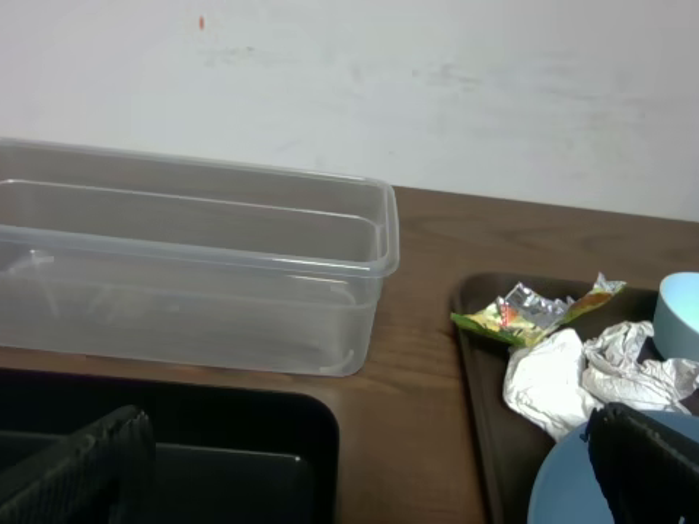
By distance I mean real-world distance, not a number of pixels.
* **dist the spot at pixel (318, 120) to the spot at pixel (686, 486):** 0.559 meters
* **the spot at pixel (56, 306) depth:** 0.295 meters
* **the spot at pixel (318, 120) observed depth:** 0.577 meters
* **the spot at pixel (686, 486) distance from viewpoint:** 0.062 meters
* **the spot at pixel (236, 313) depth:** 0.290 meters
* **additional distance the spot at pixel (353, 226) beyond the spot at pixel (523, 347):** 0.054 meters
